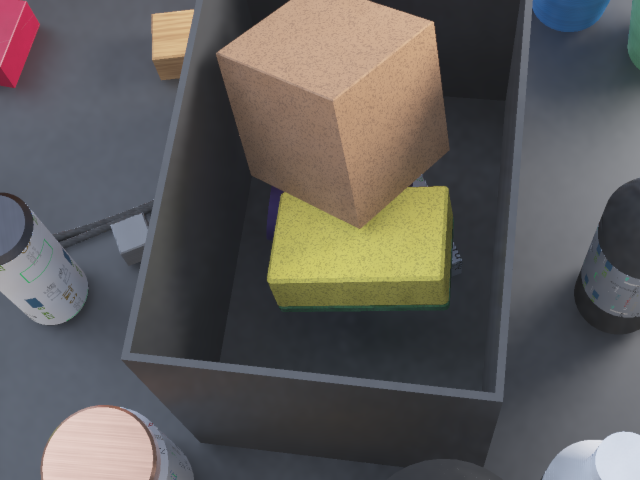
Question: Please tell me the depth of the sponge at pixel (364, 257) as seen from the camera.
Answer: Around 64.6cm.

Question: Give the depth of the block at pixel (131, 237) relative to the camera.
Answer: Around 80.3cm.

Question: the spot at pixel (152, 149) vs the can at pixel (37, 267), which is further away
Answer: The spot at pixel (152, 149).

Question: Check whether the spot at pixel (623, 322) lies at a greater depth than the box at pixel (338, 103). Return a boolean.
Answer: True

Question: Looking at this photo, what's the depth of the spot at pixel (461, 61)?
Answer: Around 80.0cm.

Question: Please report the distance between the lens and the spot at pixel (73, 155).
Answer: Around 86.5cm.

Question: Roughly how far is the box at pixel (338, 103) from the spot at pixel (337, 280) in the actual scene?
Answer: Around 11.3cm.

